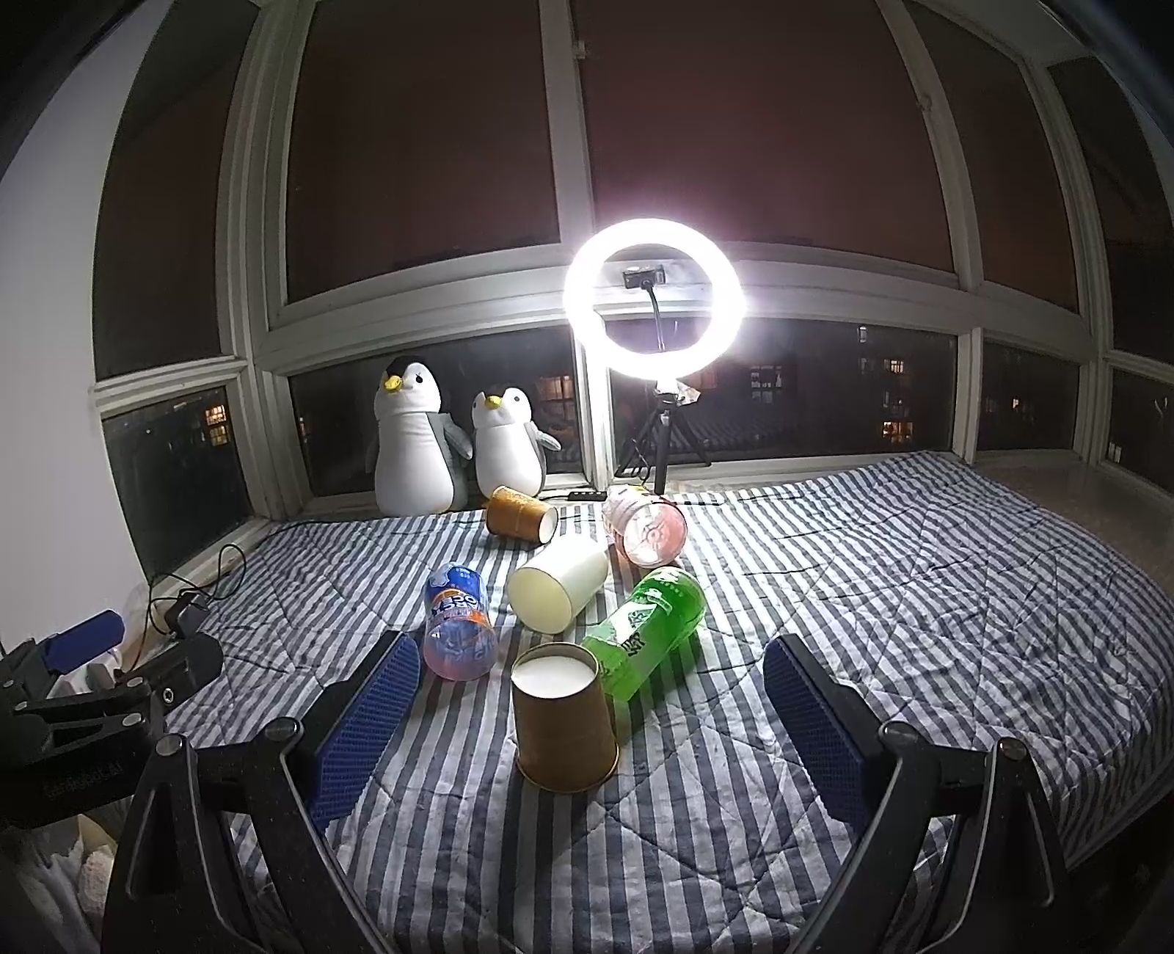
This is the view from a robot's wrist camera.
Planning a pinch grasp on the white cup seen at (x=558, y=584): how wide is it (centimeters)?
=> 7.3
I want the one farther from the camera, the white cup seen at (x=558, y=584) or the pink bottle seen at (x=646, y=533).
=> pink bottle
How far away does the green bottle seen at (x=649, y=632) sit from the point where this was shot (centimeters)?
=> 34.8
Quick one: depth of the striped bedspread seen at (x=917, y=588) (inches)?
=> 16.2
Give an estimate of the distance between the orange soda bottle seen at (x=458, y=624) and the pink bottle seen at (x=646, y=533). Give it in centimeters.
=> 25.0
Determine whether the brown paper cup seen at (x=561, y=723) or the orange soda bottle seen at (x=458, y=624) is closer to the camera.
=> brown paper cup
